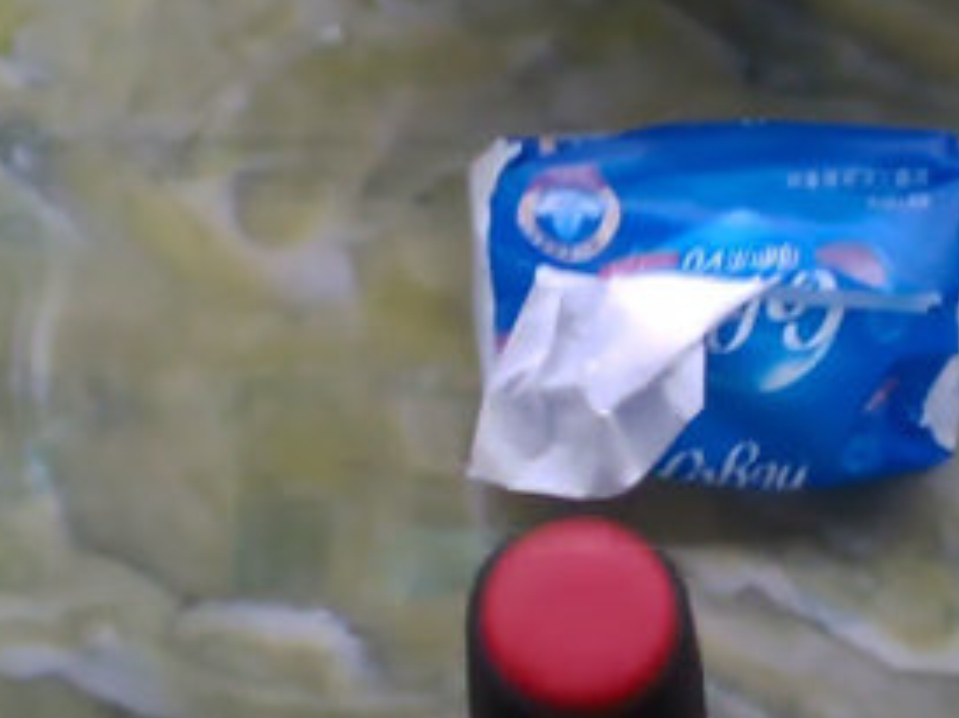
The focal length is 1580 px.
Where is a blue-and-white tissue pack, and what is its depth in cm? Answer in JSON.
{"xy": [726, 260], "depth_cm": 45.5}
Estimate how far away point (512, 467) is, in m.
0.455
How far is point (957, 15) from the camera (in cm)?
50.2
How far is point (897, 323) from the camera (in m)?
0.448
